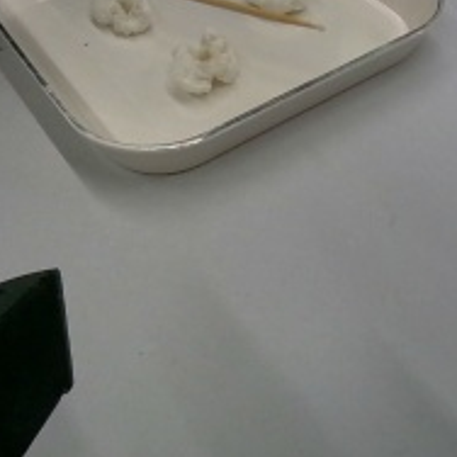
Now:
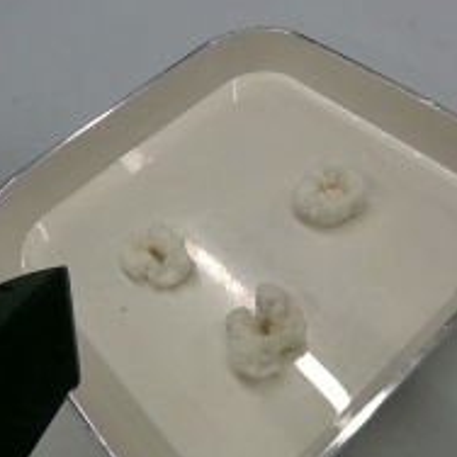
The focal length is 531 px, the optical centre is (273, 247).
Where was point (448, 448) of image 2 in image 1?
[329, 159]
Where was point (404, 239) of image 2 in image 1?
[328, 34]
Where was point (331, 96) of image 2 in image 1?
out of view
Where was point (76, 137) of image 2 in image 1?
out of view
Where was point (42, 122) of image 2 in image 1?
out of view
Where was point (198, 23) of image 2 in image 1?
out of view
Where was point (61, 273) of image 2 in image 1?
on the gripper
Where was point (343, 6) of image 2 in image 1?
out of view
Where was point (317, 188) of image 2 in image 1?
out of view
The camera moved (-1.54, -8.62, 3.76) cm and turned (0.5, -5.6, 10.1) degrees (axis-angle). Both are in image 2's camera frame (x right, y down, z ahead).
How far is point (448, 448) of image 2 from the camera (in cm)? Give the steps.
Same point in image 1: (329, 159)
Lens distortion: small
Corrected for the turn = (329, 159) rotated by (-0.5, 5.6, -10.1) degrees = (366, 149)
Disparity in y = 149 − 448 = -299 px
Pixels from centre = 149 − 247 = -98 px
Depth = (focal length × move down − pixels from centre × move ahead) / disparity = (531 × (-8.62) − (-98) × 3.76) / (-299) = (-4577.22 − (-368.48)) / (-299) = -4208.74 / (-299) = 14.1 cm
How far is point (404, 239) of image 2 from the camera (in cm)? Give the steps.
Same point in image 1: (328, 34)
Lens distortion: small
Corrected for the turn = (328, 34) rotated by (-0.5, 5.6, -10.1) degrees = (342, 26)
Disparity in y = 26 − 239 = -213 px
Pixels from centre = 26 − 247 = -221 px
Depth = (focal length × move down − pixels from centre × move ahead) / disparity = (531 × (-8.62) − (-221) × 3.76) / (-213) = (-4577.22 − (-830.96)) / (-213) = -3746.26 / (-213) = 17.6 cm
